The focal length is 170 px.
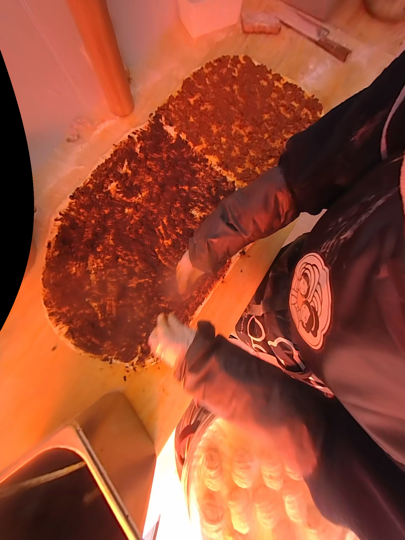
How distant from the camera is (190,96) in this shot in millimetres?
626

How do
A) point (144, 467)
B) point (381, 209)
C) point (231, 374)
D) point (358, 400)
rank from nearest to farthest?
point (381, 209), point (358, 400), point (231, 374), point (144, 467)

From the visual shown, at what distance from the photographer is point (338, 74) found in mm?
642

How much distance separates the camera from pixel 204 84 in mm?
638

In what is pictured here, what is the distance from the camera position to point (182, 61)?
0.75 meters

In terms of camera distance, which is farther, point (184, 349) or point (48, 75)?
point (48, 75)

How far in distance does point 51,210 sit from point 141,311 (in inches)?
17.05

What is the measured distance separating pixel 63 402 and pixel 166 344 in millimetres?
393

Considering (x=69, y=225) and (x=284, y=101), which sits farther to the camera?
(x=284, y=101)

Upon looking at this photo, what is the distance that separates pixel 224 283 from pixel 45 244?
1.773 feet

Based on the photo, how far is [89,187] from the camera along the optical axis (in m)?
0.55

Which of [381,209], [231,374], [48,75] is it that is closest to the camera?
[381,209]

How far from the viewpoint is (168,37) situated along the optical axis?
70.5cm

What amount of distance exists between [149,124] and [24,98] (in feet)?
1.17

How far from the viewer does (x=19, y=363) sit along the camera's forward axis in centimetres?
47.4

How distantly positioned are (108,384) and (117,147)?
2.387ft

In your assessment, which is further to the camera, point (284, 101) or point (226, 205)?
point (284, 101)

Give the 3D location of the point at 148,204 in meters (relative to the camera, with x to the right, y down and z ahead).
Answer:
(-0.170, -0.206, 0.540)

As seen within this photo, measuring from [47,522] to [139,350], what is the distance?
1.221 ft

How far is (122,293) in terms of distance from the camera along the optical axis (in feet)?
1.61

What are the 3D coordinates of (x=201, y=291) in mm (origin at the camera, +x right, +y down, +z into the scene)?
(-3, 63, 498)

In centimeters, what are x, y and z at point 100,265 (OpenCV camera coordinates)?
(-29.8, -1.3, 50.5)

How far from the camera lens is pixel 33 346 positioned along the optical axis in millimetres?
487
